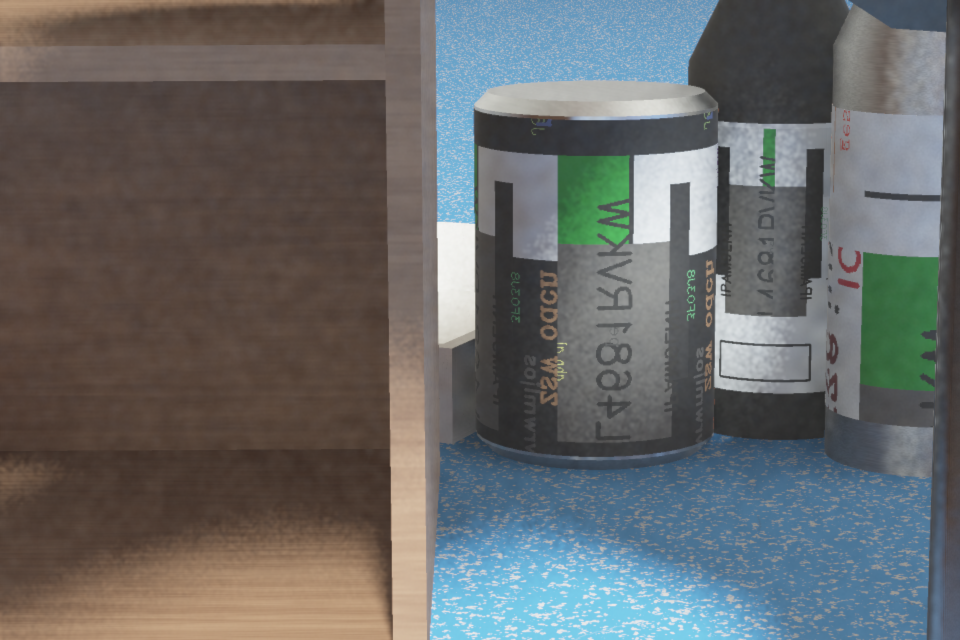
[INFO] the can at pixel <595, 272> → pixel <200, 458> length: 12.8 cm.
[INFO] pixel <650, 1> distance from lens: 303.5 cm.
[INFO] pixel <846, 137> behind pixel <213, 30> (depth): 14.8 cm.
